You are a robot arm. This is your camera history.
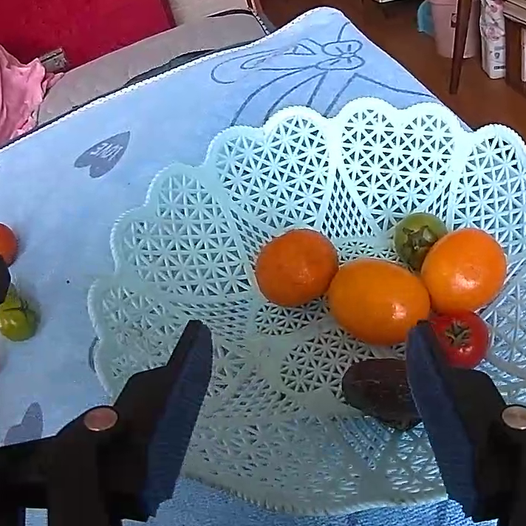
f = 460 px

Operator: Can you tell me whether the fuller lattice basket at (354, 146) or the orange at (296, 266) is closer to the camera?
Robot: The orange.
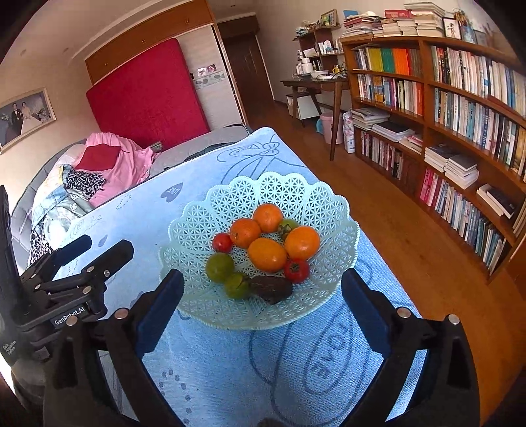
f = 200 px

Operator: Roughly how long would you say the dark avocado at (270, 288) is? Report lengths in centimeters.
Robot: 4.1cm.
